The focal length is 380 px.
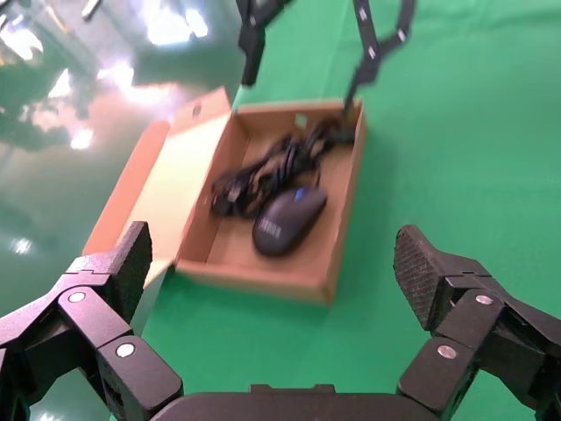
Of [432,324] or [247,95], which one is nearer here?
[432,324]

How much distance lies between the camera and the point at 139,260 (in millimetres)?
141

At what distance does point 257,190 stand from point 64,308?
403 millimetres

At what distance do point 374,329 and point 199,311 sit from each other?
20.6cm

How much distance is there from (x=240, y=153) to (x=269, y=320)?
24.6 centimetres

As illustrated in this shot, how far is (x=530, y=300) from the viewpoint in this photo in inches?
13.98

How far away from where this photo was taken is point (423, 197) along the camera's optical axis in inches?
17.10

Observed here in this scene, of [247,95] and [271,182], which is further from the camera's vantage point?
[247,95]

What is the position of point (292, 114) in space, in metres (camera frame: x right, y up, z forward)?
(0.015, 0.131, 0.526)

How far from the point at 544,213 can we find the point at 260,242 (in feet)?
0.94

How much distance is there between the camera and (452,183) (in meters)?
0.43

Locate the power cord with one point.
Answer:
[275,163]

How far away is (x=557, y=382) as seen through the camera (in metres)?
0.10

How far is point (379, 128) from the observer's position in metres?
0.50

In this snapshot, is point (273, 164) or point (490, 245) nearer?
point (490, 245)

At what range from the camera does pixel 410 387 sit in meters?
0.08

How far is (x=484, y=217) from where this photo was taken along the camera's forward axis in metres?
0.40

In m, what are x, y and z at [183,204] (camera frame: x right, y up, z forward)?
(-0.143, 0.008, 0.551)
